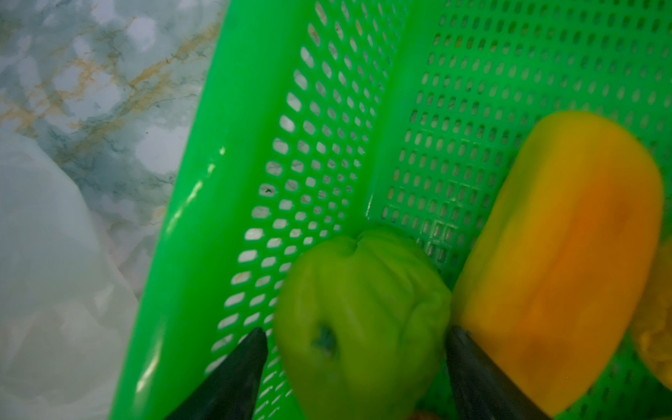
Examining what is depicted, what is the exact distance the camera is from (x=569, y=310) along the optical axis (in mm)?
79

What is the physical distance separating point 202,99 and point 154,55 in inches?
7.91

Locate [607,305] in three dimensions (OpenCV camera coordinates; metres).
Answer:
(0.095, 0.032, 0.076)

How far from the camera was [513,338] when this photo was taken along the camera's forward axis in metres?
0.08

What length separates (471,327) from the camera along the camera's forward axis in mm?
92

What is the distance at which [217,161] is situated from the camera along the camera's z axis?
0.228ft

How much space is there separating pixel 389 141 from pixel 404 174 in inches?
0.86

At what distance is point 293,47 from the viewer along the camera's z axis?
0.243ft

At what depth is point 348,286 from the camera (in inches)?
3.39

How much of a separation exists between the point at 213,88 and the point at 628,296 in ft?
0.49

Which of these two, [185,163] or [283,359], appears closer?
[185,163]

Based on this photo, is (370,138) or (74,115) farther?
(74,115)

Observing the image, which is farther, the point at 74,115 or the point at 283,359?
the point at 74,115

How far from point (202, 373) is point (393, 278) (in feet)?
0.23

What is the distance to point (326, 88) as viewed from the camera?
94 mm

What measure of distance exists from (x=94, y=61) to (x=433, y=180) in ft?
1.01

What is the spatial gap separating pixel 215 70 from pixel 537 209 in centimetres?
11.8

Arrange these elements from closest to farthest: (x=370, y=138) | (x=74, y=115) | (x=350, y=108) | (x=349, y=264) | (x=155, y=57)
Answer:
(x=349, y=264), (x=350, y=108), (x=370, y=138), (x=155, y=57), (x=74, y=115)

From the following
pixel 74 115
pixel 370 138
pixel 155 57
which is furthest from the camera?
pixel 74 115

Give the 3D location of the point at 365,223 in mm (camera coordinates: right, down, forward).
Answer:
(20, 8, 148)

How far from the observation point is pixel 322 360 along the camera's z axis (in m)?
0.09

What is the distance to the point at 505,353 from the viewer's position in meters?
0.09

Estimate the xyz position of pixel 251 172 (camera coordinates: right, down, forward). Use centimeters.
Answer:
(-2.5, -1.1, 7.5)
